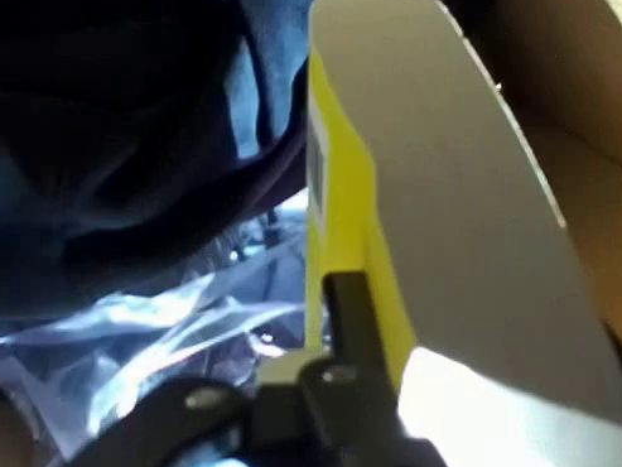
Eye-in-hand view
In terms of distance to the camera, between the spot at x=438, y=420 and the spot at x=288, y=73 the larger belongs to the spot at x=288, y=73.
In terms of distance to the camera, between the spot at x=276, y=307 and the spot at x=463, y=443 the larger belongs to the spot at x=276, y=307.
In terms of distance to the camera, between the spot at x=38, y=115 and the spot at x=464, y=414 the larger belongs to the spot at x=38, y=115.
